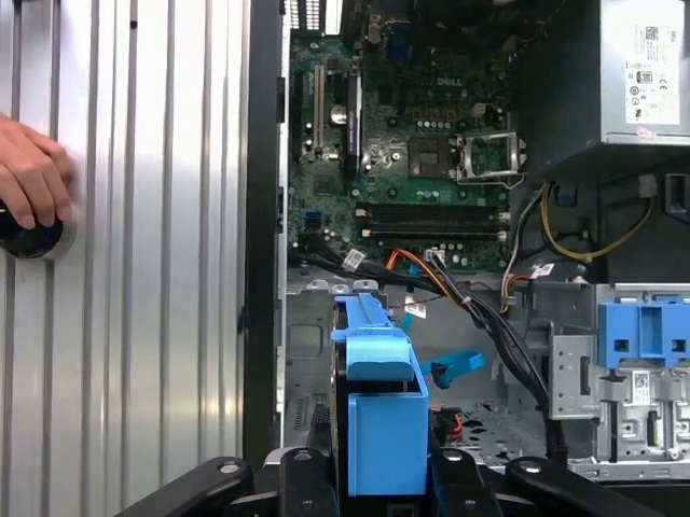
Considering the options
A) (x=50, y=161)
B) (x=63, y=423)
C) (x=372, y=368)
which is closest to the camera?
(x=372, y=368)

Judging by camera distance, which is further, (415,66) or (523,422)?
(415,66)

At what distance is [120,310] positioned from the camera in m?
0.448

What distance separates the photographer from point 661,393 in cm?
30.6

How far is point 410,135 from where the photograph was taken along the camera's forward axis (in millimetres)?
451

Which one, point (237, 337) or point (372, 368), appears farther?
point (237, 337)

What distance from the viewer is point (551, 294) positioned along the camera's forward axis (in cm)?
37.0

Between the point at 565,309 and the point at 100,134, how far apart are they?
0.486 metres

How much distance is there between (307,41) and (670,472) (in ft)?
1.613

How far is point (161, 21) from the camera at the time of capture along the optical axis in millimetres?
460

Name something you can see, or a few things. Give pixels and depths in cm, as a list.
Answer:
- black knob [27, 235]: 40.1 cm

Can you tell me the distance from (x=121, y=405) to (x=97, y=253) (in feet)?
0.531

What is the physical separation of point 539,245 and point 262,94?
336mm

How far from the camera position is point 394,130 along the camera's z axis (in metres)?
0.450

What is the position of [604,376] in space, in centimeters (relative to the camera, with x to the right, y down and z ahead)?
(19.0, 8.2, 30.8)

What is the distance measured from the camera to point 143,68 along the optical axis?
1.501 feet

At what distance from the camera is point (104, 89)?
45.4cm

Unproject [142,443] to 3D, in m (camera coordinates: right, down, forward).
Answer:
(-0.210, 0.189, 0.445)
